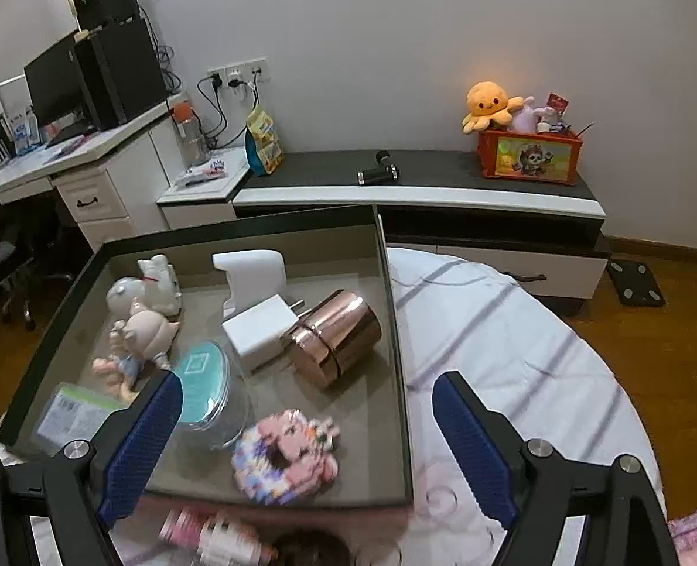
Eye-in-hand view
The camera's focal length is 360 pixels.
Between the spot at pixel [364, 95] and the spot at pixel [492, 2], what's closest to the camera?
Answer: the spot at pixel [492, 2]
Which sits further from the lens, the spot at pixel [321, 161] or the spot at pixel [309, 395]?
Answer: the spot at pixel [321, 161]
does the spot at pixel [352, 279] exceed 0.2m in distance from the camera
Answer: yes
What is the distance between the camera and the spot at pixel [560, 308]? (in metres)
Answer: 1.103m
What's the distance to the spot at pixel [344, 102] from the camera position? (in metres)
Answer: 1.152m
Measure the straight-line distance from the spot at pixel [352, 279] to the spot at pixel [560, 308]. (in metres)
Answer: 1.090m
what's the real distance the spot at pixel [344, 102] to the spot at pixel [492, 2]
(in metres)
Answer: 0.641m
